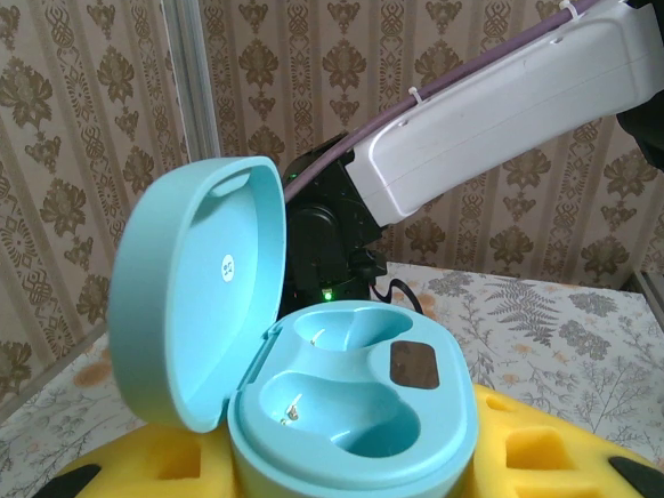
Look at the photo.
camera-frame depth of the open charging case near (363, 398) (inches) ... 2.8
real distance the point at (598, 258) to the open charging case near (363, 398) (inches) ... 29.1
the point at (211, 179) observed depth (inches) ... 2.6
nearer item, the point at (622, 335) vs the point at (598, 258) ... point at (622, 335)
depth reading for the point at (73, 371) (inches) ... 20.7
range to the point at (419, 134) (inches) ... 10.3
